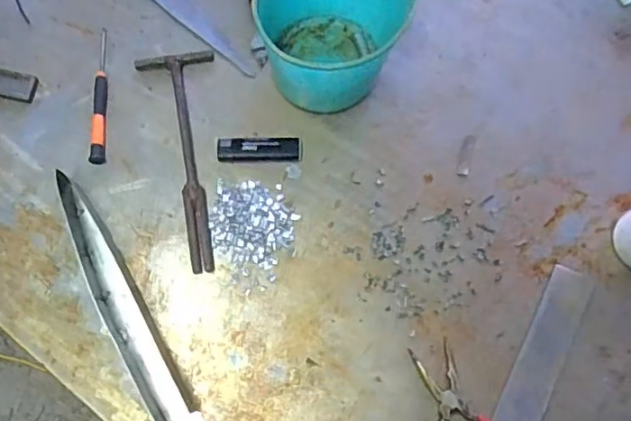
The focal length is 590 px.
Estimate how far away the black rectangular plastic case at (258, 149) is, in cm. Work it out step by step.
Edge pixels: (216, 150), (301, 149)
Physical size ~ 8.2 cm
Size in pixels = sqrt((301 - 216)**2 + (150 - 149)**2) = 85 px
Distance from the camera = focal length * physical size / size in pixels = 590 * 8.2 / 85 = 56.9 cm
